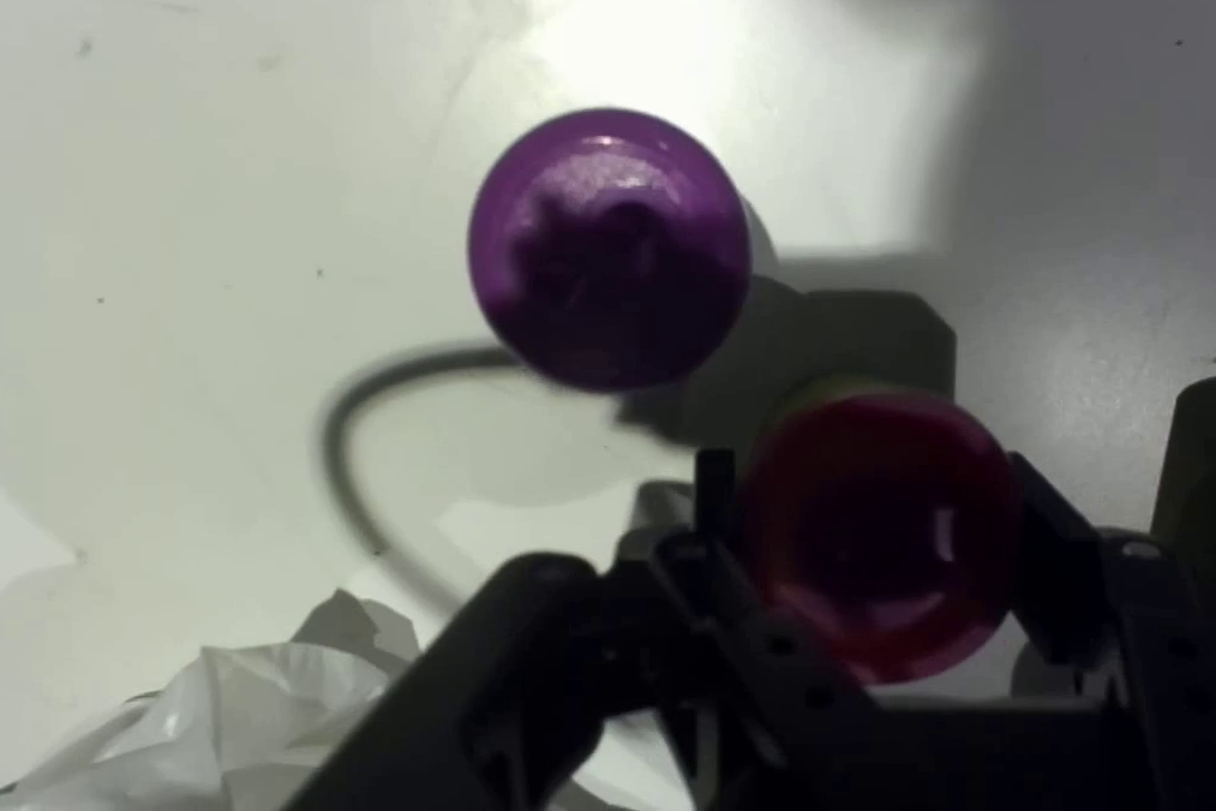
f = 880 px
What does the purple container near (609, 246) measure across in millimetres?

45 mm

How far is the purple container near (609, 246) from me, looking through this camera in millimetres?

136 mm

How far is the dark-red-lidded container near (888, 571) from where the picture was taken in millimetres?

147 mm

